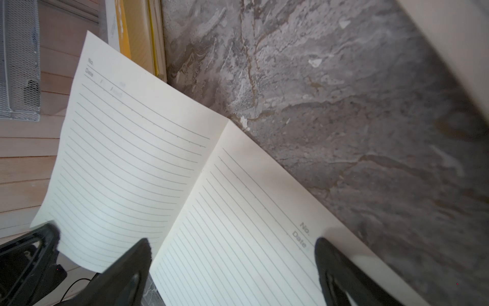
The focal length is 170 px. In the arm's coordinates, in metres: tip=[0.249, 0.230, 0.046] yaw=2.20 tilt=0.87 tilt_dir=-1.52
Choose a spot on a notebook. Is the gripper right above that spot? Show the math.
Notebook: pixel (162, 173)
Where the gripper would land: (272, 227)
Error right in the image ~ -0.092 m
Error up in the image ~ 0.028 m
Image right, in the arm's axes = (cos(yaw), sin(yaw)) = (cos(2.20), sin(2.20)) = (-0.589, 0.808)
Image up, in the arm's axes = (-sin(yaw), cos(yaw)) = (-0.808, -0.589)
Move = error right * image right + error up * image up = -0.092 * (-0.589, 0.808) + 0.028 * (-0.808, -0.589) = (0.032, -0.091) m
Target = tip + move = (0.249, 0.230) + (0.032, -0.091) = (0.281, 0.139) m
Length of the move = sqrt(0.032**2 + (-0.091)**2) = 0.096 m
Lined up (within 0.02 m)? 0.096 >= 0.02, so no
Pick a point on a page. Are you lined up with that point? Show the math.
Page: pixel (140, 136)
Where the gripper would land: (272, 227)
Error right in the image ~ -0.092 m
Error up in the image ~ 0.060 m
Image right, in the arm's axes = (cos(yaw), sin(yaw)) = (cos(2.20), sin(2.20)) = (-0.589, 0.808)
Image up, in the arm's axes = (-sin(yaw), cos(yaw)) = (-0.808, -0.589)
Move = error right * image right + error up * image up = -0.092 * (-0.589, 0.808) + 0.060 * (-0.808, -0.589) = (0.006, -0.110) m
Target = tip + move = (0.249, 0.230) + (0.006, -0.110) = (0.255, 0.120) m
Length of the move = sqrt(0.006**2 + (-0.110)**2) = 0.110 m
Lined up (within 0.02 m)? 0.110 >= 0.02, so no
